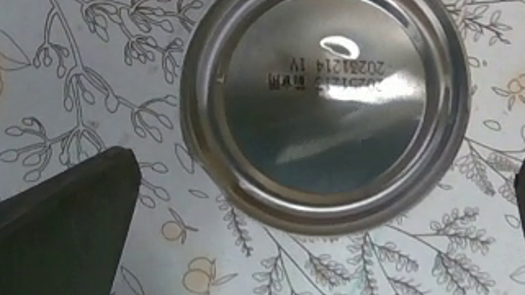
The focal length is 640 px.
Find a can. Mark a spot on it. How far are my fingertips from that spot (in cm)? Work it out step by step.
Where the fingertips would meet: pixel (320, 168), depth ~ 14.9 cm
Can: pixel (326, 84), depth ~ 13.7 cm
Ahead = object depth - fingertip depth = 13.7 - 14.9 = -1.2 cm
Right of the fingertips ~ 0.2 cm
Down from the fingertips ~ -1.9 cm
Total distance = sqrt(ahead**2 + right**2 + down**2) = sqrt((-1.2)**2 + 0.2**2 + (-1.9)**2) = 2.3 cm
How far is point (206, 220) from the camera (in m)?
0.216
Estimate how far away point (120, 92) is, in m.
0.206
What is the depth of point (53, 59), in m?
0.201
